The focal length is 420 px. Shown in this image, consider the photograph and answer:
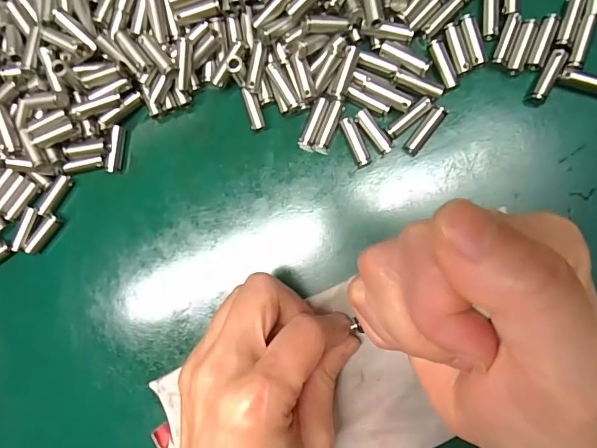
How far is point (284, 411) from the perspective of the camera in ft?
0.488

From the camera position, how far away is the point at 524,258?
9.1 cm

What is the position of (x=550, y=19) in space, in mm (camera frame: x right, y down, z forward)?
(117, -95, 200)

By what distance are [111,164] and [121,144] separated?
12mm

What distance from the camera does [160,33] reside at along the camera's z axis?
20.9cm

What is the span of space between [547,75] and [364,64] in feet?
0.275

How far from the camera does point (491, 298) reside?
9.4 centimetres

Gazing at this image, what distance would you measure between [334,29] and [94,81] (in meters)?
0.126

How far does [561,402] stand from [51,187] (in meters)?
0.239

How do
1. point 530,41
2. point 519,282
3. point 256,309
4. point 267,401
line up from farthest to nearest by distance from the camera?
1. point 530,41
2. point 256,309
3. point 267,401
4. point 519,282

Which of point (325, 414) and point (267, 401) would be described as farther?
point (325, 414)

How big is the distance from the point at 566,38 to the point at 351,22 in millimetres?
99

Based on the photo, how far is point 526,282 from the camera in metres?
0.091

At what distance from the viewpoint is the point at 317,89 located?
20.9 centimetres

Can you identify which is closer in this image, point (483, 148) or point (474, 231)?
point (474, 231)

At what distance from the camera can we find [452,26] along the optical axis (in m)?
0.204

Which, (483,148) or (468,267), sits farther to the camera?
(483,148)

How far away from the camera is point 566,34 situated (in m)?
0.198

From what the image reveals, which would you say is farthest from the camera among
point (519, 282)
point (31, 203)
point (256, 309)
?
point (31, 203)

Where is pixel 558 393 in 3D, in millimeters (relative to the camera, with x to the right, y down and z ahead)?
(57, 37, 96)

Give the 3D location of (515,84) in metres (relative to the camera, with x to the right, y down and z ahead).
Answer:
(0.104, -0.067, 0.206)

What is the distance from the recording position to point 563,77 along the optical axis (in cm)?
19.7

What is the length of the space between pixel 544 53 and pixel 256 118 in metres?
0.139
